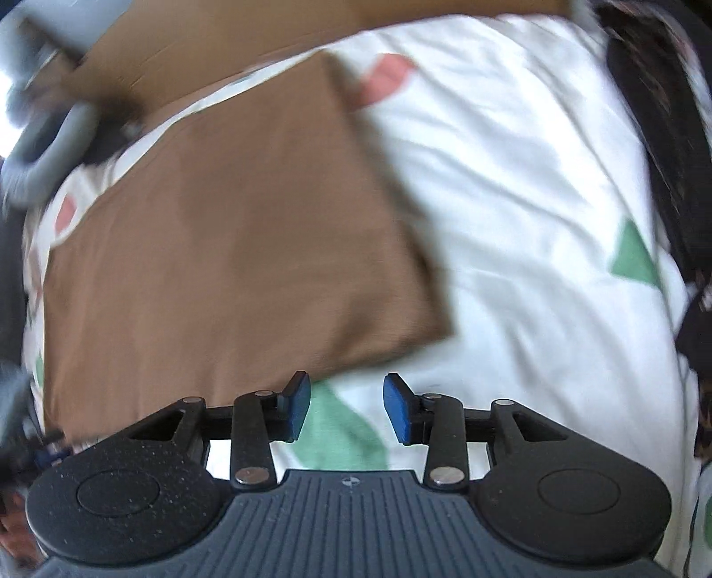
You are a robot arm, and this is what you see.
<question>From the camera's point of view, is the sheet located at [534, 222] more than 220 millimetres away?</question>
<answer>no</answer>
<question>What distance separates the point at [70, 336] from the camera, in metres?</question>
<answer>0.353 metres</answer>
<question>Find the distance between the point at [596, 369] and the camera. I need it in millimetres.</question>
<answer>131 millimetres</answer>
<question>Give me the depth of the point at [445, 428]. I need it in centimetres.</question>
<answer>7.7 centimetres</answer>
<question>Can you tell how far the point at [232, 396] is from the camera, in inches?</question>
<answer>8.3 inches</answer>
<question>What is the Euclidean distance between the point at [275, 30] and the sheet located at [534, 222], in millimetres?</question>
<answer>400 millimetres</answer>
